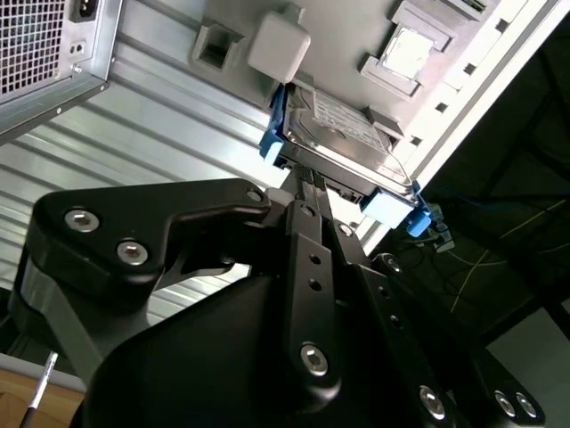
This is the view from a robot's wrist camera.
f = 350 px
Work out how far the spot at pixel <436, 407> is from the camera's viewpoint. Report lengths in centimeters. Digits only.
6.7

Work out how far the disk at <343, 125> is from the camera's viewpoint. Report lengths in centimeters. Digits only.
26.6

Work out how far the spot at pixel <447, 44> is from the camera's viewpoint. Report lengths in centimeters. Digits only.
29.7

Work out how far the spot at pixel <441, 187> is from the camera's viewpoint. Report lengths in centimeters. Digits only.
131.6

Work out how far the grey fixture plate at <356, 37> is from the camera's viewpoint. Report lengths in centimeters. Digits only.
30.6

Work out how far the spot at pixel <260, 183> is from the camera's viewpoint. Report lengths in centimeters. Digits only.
40.1

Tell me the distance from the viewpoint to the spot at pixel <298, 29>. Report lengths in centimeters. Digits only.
18.4

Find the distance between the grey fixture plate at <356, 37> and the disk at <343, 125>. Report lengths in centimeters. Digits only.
9.8

